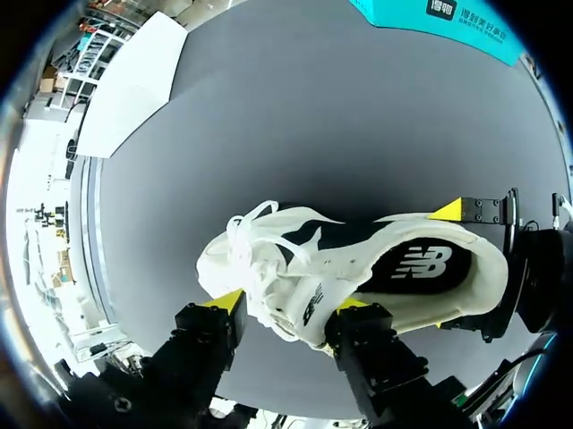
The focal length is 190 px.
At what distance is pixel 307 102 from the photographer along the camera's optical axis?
19.8cm

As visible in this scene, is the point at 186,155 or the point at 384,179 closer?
the point at 384,179

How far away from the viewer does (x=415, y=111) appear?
0.510 ft

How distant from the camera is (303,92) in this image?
0.198m

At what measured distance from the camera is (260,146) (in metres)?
0.220

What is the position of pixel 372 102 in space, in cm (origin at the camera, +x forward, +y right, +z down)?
(17.3, 10.2, -13.7)

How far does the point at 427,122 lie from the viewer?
0.499 ft

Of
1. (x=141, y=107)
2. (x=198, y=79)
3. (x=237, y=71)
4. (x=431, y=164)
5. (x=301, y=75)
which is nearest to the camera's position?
(x=431, y=164)

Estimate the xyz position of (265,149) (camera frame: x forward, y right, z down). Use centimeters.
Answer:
(21.8, -2.3, -8.4)

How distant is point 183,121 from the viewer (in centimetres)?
26.6

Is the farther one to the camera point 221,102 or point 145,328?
point 145,328

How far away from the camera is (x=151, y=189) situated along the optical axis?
298 mm

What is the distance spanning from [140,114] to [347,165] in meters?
0.448

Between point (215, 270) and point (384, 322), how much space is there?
0.161 meters

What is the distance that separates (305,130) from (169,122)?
0.270m

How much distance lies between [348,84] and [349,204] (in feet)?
0.495

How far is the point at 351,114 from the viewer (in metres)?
0.182

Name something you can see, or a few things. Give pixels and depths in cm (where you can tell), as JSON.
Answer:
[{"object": "laces", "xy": [252, 234]}, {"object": "dark insole", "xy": [421, 263], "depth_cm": 13.3}]
